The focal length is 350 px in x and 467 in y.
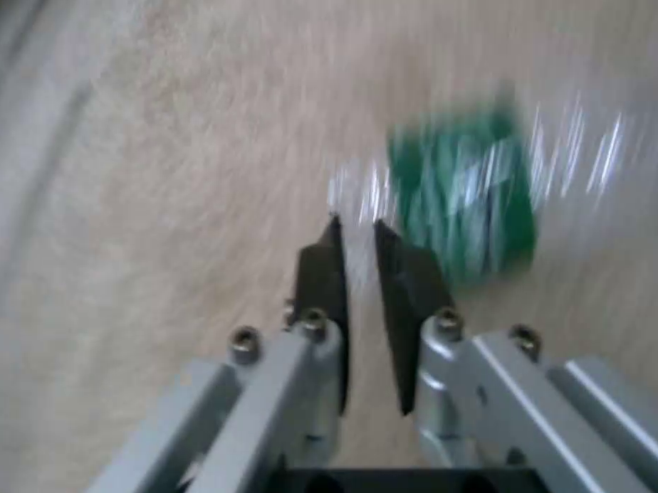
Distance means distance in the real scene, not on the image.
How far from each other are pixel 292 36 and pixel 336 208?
159 mm

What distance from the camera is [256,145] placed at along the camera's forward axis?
0.973 feet

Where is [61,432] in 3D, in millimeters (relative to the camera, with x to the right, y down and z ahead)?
(-226, 118, 292)

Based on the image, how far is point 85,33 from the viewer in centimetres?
57.0

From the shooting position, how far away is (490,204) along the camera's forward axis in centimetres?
14.1

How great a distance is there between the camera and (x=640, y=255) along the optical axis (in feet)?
0.516

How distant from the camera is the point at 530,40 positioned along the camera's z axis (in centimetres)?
21.5

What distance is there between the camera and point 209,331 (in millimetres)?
255

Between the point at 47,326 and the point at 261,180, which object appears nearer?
the point at 261,180

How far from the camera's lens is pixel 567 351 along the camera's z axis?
157mm

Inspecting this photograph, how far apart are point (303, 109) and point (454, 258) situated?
0.180 m

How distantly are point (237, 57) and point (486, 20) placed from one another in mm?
234

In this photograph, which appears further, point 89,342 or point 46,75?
point 46,75

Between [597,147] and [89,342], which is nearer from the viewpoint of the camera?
[597,147]

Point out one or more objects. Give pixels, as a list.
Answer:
- clear bottle (464,193)

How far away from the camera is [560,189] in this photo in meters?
0.180

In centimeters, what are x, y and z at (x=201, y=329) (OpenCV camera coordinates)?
(-9.6, 4.7, 25.9)

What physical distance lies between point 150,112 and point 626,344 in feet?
1.441
